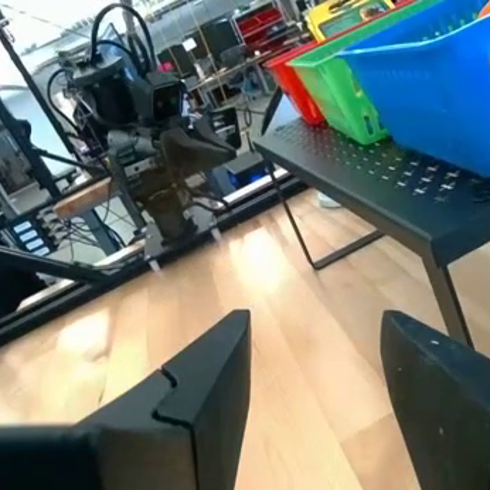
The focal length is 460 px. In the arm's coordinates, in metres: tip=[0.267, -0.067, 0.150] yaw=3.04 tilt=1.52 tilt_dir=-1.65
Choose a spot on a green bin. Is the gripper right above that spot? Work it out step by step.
Green bin: pixel (323, 70)
Spot straight below the gripper: below the image
Gap right in the image ≈ 0.033 m
Gap up in the image ≈ 0.177 m
Image right, in the arm's axes = (cos(yaw), sin(yaw)) = (cos(3.04), sin(3.04)) = (-0.995, 0.101)
Image up, in the arm's axes = (-sin(yaw), cos(yaw)) = (-0.101, -0.995)
Move = gap right × image right + gap up × image up = 0.033 × (-0.995, 0.101) + 0.177 × (-0.101, -0.995) = (-0.051, -0.173) m
Target = tip + move = (0.267, -0.067) + (-0.051, -0.173) = (0.216, -0.240) m
Distance to move = √((-0.051)² + (-0.173)²) = 0.180 m
Lined up (within 0.02 m)? 0.180 ≥ 0.02, so no
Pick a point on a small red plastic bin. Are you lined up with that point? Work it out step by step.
Small red plastic bin: pixel (285, 72)
Spot straight below the gripper: below the image
Gap right in the image ≈ 0.013 m
Gap up in the image ≈ 0.286 m
Image right, in the arm's axes = (cos(yaw), sin(yaw)) = (cos(3.04), sin(3.04)) = (-0.995, 0.101)
Image up, in the arm's axes = (-sin(yaw), cos(yaw)) = (-0.101, -0.995)
Move = gap right × image right + gap up × image up = 0.013 × (-0.995, 0.101) + 0.286 × (-0.101, -0.995) = (-0.042, -0.283) m
Target = tip + move = (0.267, -0.067) + (-0.042, -0.283) = (0.225, -0.350) m
Distance to move = √((-0.042)² + (-0.283)²) = 0.286 m
Lined up (within 0.02 m)? 0.286 ≥ 0.02, so no
